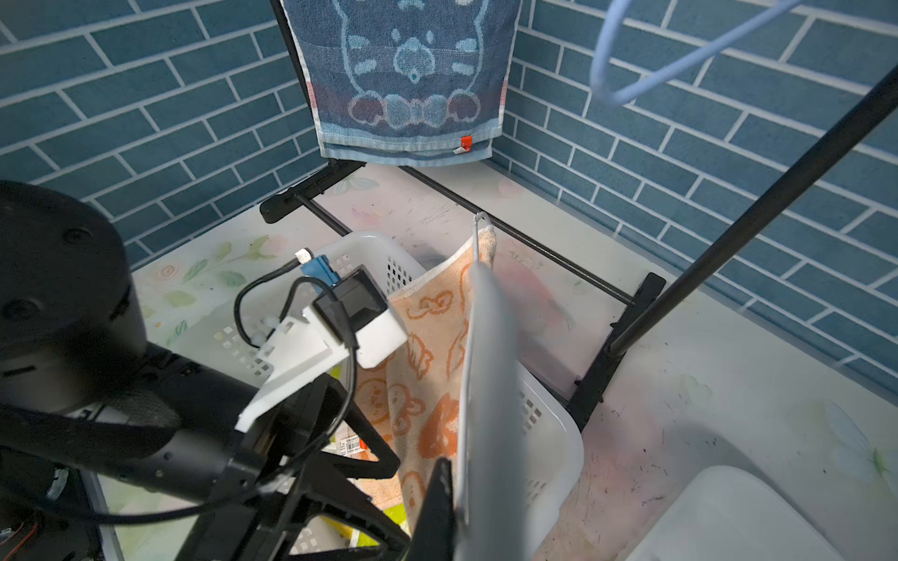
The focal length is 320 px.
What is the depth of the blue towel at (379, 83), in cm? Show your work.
True span ~ 23.1 cm
Edges: (307, 83), (506, 83)
Apparent span = 506 - 307 = 199 px
Distance from the camera = focal length * true span / apparent span = 320 * 23.1 / 199 = 37.1 cm
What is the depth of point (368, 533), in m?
0.162
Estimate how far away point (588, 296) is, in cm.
48.1
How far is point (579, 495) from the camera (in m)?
0.338
